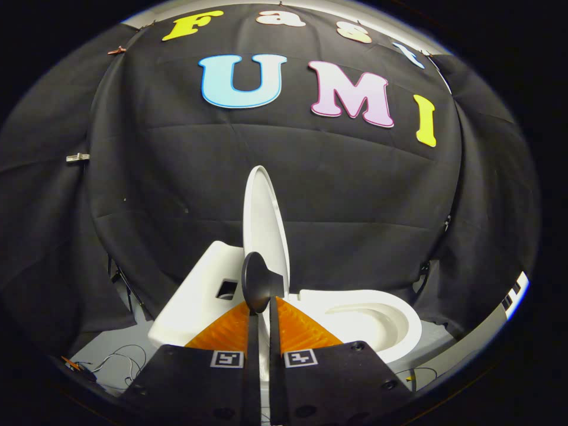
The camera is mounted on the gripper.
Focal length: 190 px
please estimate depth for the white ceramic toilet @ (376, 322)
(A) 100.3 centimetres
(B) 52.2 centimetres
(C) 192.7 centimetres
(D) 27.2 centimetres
(B)
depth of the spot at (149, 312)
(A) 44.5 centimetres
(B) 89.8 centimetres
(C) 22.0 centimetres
(B)
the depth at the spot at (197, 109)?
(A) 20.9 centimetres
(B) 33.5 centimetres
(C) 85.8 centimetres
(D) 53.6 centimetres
(D)
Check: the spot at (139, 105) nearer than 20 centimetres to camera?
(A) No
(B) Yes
(A)
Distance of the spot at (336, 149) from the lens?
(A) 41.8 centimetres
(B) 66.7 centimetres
(B)
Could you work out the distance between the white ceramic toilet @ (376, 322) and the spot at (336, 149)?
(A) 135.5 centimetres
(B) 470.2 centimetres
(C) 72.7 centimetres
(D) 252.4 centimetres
(C)
